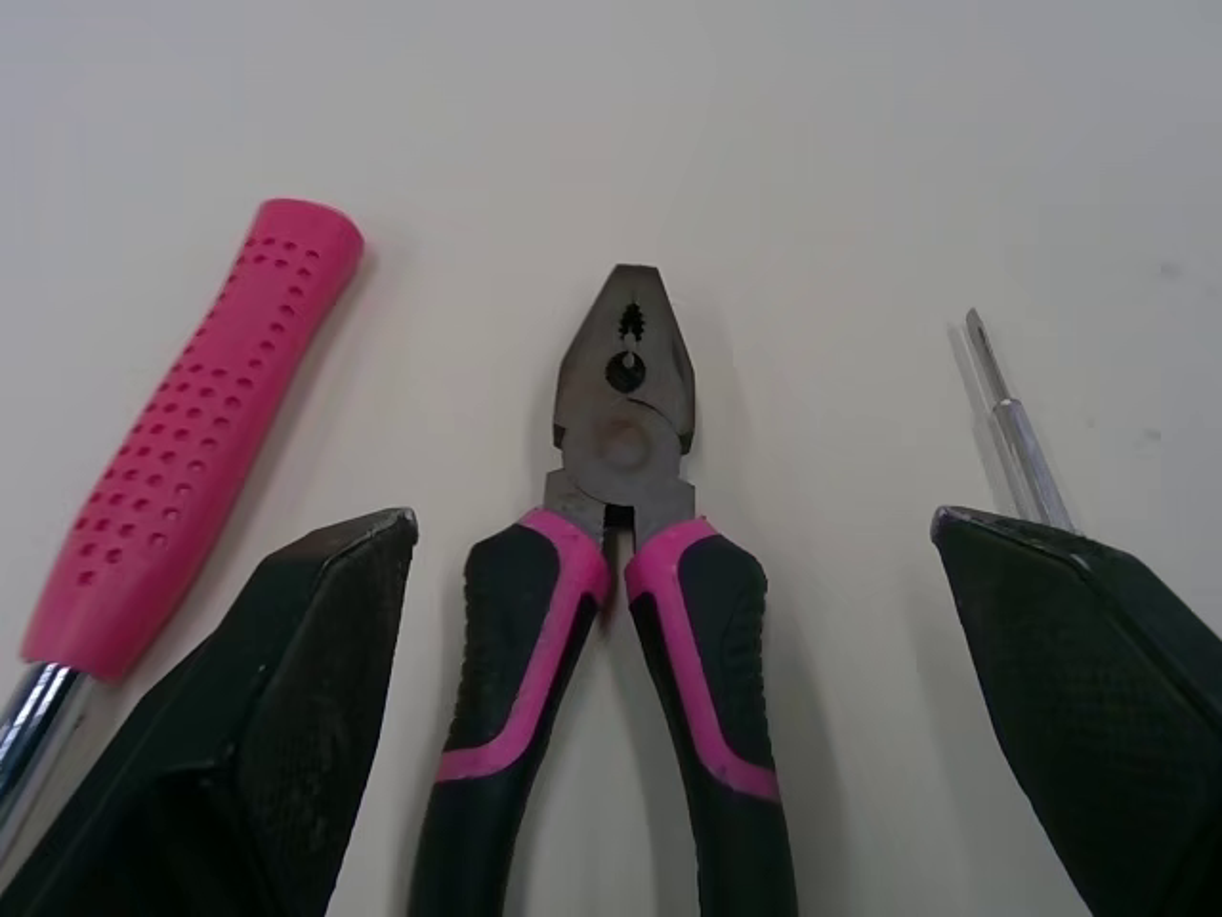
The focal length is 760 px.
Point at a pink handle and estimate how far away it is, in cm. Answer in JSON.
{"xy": [146, 530], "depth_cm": 12.5}
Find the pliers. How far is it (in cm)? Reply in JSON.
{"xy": [625, 392], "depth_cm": 14.1}
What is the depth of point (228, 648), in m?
0.06
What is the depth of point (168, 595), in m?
0.13
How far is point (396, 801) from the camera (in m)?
0.12
